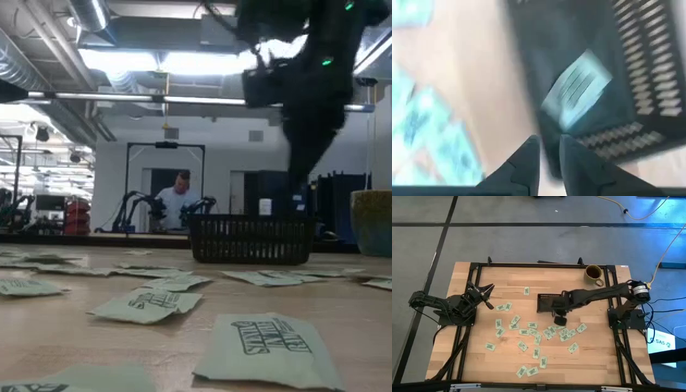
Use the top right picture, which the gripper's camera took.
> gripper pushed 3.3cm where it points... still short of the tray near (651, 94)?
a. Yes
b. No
a
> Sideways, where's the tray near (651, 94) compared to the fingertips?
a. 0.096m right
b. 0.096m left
a
